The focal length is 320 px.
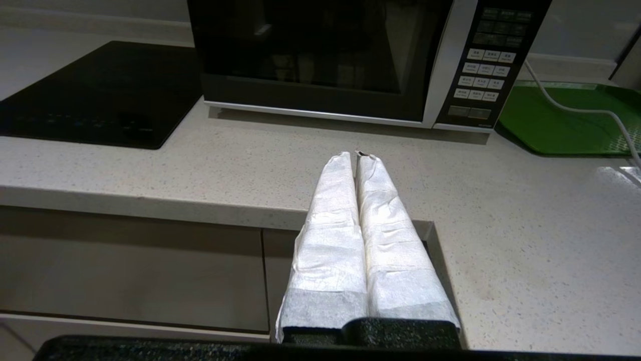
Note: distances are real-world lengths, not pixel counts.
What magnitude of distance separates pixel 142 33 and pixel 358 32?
0.678m

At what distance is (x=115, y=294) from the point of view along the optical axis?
0.599 m

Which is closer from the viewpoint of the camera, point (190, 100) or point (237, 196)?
point (237, 196)

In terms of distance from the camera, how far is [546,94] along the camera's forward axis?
708 mm

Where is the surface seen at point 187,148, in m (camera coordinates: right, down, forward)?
(-0.205, -0.052, 0.488)

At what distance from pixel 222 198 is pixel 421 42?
1.153 ft

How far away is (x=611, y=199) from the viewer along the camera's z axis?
0.467 meters

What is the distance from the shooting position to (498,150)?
0.556m

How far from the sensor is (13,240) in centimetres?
50.4

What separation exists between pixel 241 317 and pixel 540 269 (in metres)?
0.513

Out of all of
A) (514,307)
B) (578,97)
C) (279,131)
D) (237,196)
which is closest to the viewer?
(514,307)

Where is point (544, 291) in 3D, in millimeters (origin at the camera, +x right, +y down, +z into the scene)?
(240, 117, 343)

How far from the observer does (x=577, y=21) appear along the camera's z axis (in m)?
0.808

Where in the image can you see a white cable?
(577,110)

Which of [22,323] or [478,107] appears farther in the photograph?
[22,323]

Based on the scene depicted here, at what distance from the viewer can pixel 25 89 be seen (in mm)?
585

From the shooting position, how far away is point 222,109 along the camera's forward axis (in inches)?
22.93

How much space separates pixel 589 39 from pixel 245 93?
91.6 cm
